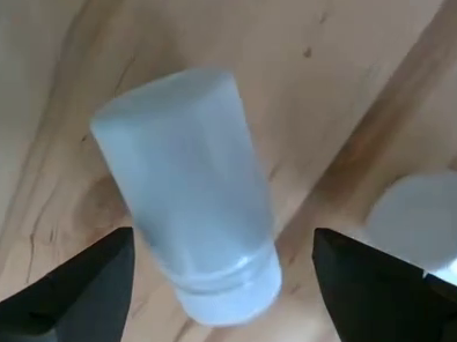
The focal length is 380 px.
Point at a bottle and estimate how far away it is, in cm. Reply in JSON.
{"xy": [170, 131], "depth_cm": 8.4}
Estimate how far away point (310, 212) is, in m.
0.143
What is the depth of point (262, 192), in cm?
10.3
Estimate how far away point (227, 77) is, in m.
0.090
